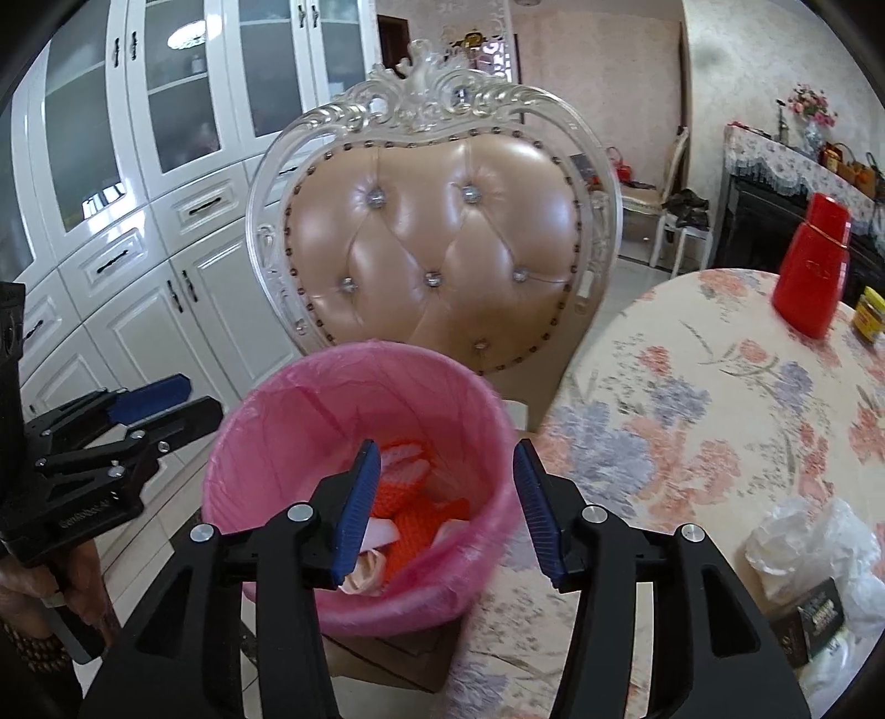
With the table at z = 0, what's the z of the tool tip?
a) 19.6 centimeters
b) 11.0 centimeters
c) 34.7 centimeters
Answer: b) 11.0 centimeters
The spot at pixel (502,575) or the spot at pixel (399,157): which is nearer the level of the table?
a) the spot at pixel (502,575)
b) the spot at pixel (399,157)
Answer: a) the spot at pixel (502,575)
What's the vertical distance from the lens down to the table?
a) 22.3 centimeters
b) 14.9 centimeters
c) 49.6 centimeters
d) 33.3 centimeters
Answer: a) 22.3 centimeters
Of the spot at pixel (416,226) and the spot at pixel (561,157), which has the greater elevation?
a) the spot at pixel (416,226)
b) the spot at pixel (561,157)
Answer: b) the spot at pixel (561,157)
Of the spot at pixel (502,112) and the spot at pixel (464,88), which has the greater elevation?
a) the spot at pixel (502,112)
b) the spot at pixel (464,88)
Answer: b) the spot at pixel (464,88)
